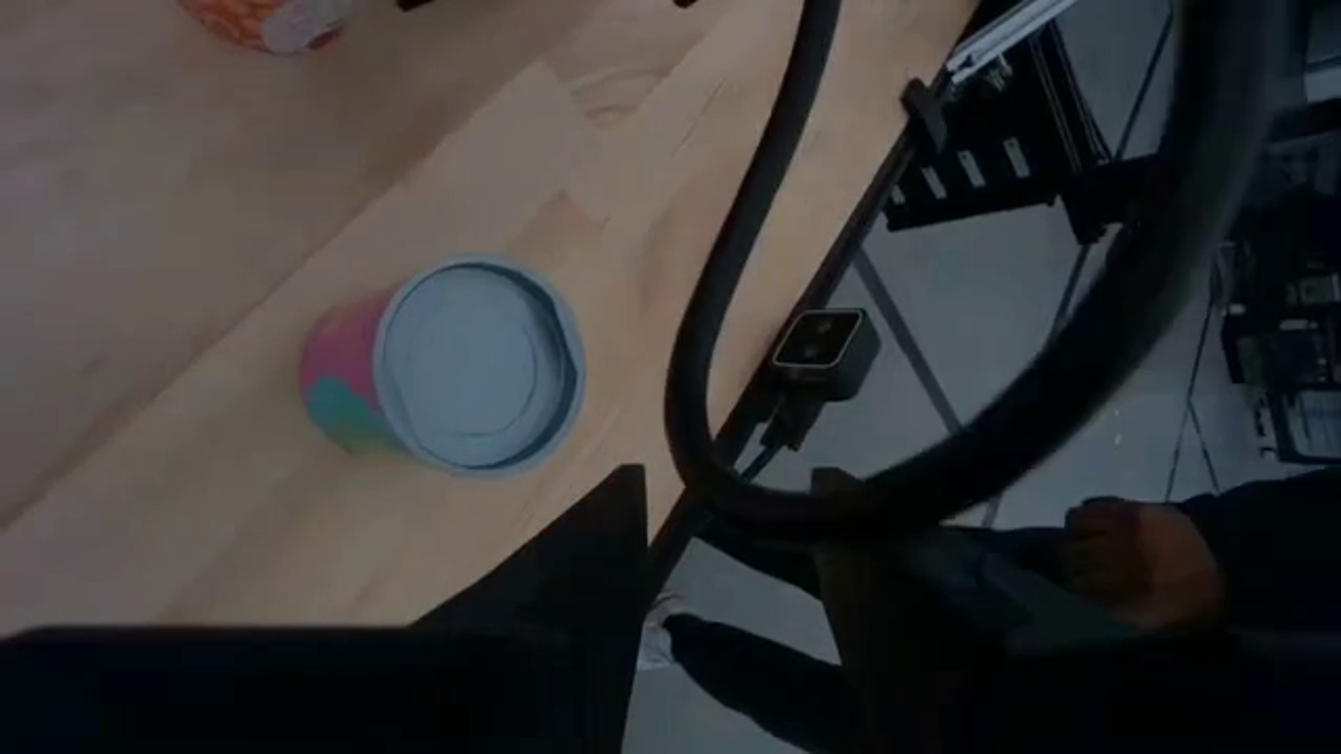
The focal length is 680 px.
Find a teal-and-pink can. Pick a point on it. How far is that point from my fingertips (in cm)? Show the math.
Where the fingertips would meet: pixel (737, 501), depth ≈ 11.0 cm
Teal-and-pink can: pixel (441, 369), depth ≈ 18.7 cm
Ahead = object depth - fingertip depth = 18.7 - 11.0 = 7.7 cm
Right of the fingertips ≈ -7.4 cm
Down from the fingertips ≈ -2.3 cm
Straight-line distance = √(ahead² + right² + down²) = √(7.7² + (-7.4)² + (-2.3)²) = 10.9 cm
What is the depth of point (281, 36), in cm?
23.1
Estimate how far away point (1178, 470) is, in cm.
388.4
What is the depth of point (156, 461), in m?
0.209
